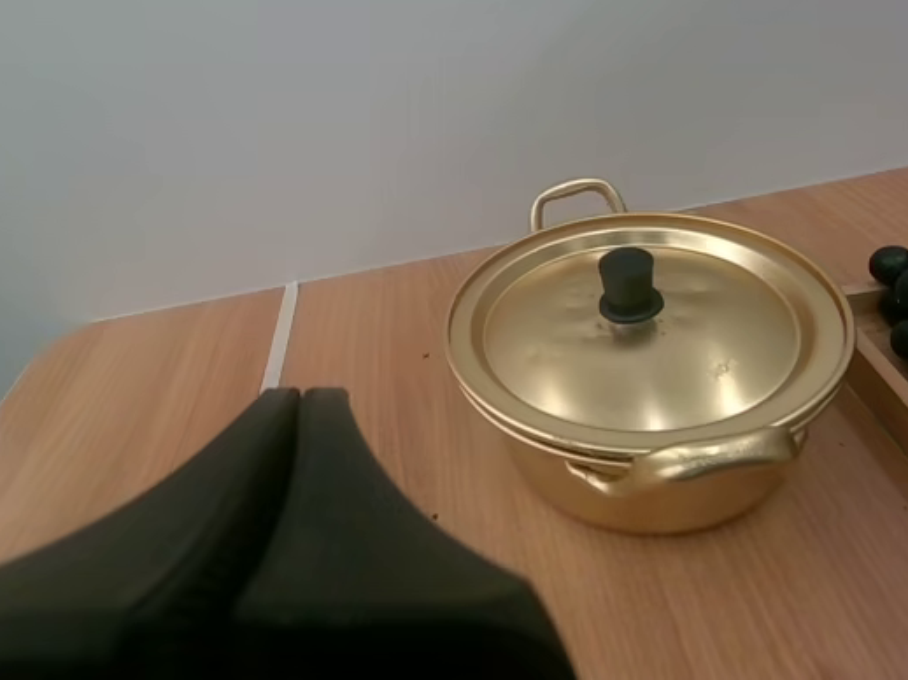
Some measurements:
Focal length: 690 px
Comparing the pot at pixel (652, 356) with the black knob, the longer one in reality is the pot.
To place the tray at pixel (893, 386) at the pot at pixel (652, 356), the robot would have to move it horizontally to the left in the image.
The horizontal direction the tray at pixel (893, 386) must move in the image to reach the black knob is left.
